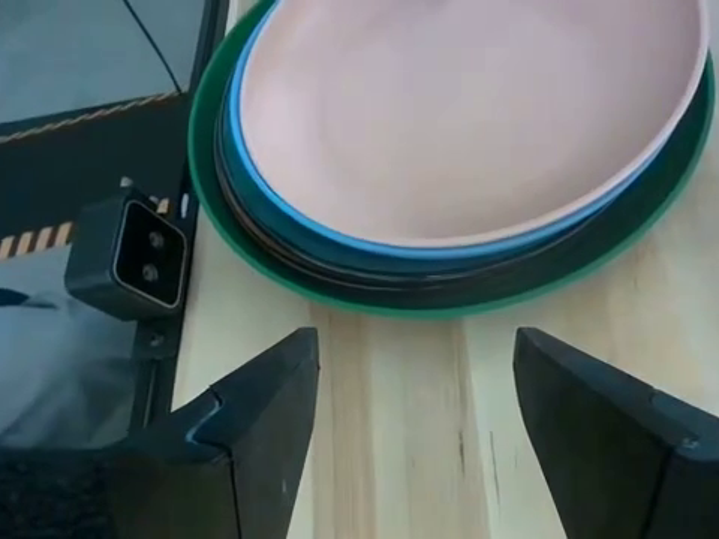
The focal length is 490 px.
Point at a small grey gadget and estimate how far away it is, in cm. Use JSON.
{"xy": [128, 255], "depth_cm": 21.2}
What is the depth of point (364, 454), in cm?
20.1
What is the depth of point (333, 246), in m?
0.19
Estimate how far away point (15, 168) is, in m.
0.33
